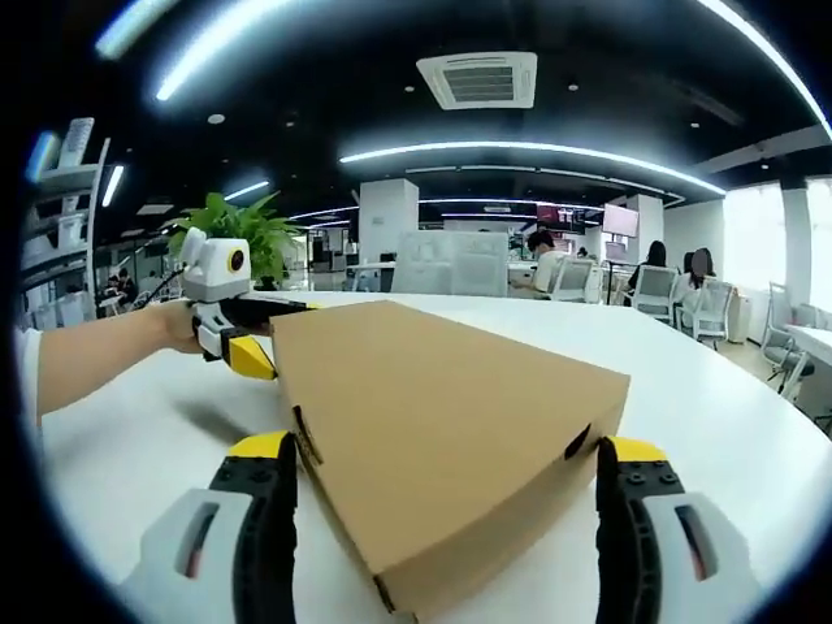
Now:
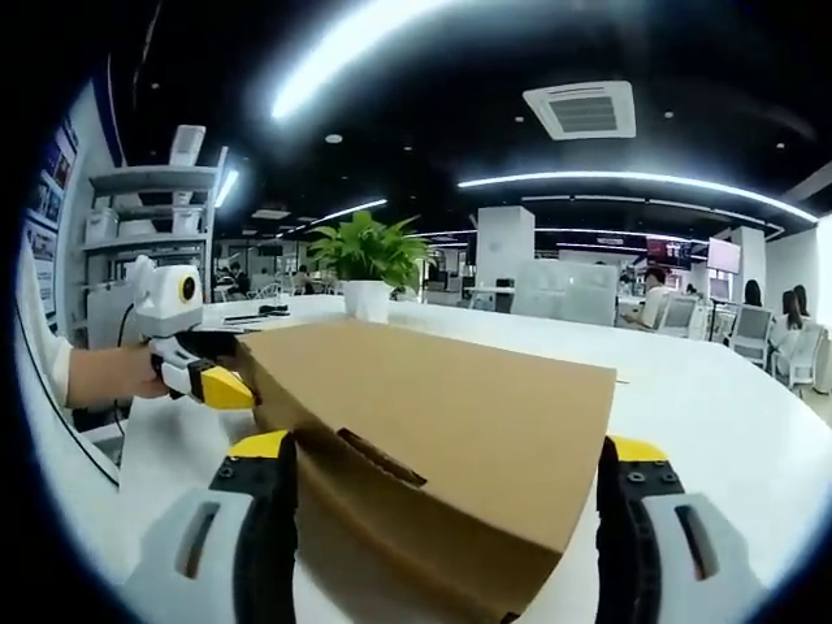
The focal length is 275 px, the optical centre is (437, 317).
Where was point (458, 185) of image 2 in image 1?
[340, 160]
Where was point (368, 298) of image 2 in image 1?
hidden
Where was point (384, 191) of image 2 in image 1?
[266, 172]
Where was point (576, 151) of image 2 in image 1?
[468, 121]
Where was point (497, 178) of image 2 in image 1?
[382, 151]
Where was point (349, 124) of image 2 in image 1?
[233, 101]
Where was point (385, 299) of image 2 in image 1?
hidden
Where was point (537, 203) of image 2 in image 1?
[422, 175]
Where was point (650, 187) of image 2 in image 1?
[544, 157]
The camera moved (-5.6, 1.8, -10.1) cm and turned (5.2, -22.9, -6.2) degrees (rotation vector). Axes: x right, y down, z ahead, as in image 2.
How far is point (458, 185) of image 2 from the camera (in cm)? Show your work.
Same point in image 1: (340, 160)
Lens distortion: too large to triangulate
Estimated depth ~ 414.5 cm
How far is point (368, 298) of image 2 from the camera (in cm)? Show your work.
Same point in image 1: hidden, so can't triangulate
Estimated depth ~ 77.5 cm
